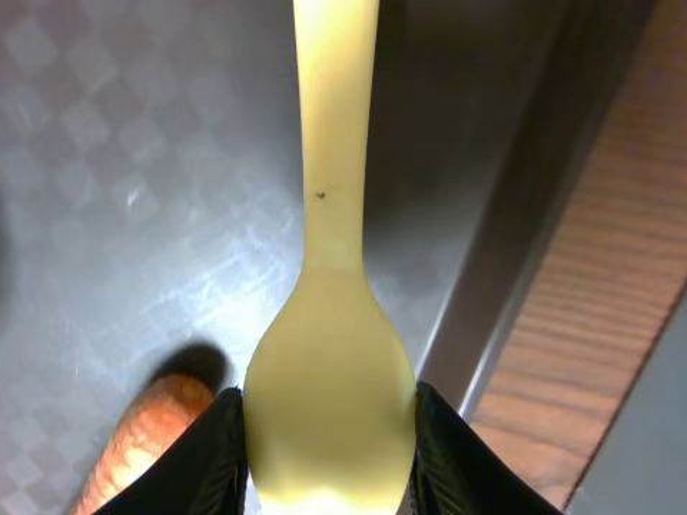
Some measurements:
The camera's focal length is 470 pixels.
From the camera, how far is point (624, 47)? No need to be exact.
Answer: 12 cm, roughly.
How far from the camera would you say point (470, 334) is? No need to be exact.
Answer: About 15 cm.
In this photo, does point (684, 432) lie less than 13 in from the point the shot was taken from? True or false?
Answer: True.
